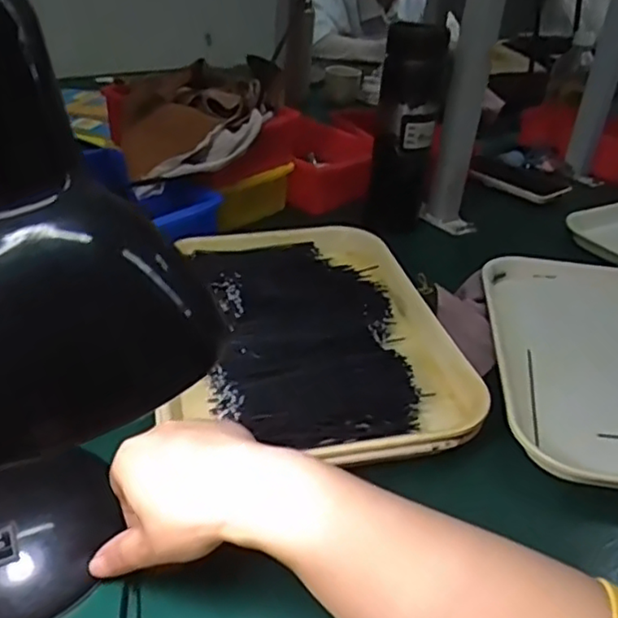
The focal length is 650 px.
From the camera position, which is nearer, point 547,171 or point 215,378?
point 215,378

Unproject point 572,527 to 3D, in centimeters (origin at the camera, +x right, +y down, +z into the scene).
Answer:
(16.8, 14.0, 41.8)

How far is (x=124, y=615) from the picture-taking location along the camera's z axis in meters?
0.336

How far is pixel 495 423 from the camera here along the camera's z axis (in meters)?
0.457

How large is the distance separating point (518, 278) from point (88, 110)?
2.316 ft

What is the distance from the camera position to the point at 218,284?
0.565 m

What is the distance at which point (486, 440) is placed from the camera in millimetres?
447

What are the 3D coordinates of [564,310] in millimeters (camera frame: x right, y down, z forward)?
(256, 1, 654)

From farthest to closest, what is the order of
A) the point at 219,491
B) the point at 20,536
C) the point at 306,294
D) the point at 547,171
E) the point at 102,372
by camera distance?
the point at 547,171 → the point at 306,294 → the point at 20,536 → the point at 219,491 → the point at 102,372

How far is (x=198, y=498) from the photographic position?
299mm

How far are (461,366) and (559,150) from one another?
2.116 ft

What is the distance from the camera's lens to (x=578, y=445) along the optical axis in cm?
47.9

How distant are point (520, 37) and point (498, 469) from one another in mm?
1321

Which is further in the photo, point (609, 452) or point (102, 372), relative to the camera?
point (609, 452)

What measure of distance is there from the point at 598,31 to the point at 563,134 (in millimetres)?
151

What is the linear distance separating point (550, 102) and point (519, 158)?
0.139 metres

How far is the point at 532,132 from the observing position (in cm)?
119.0

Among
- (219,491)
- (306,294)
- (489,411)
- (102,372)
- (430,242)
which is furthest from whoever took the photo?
(430,242)

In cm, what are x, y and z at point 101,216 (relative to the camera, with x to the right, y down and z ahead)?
(-6.4, -2.8, 20.1)

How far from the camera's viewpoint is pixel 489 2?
2.161 ft

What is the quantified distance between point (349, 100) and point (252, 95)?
629mm

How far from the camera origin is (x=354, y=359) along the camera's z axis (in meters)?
0.495
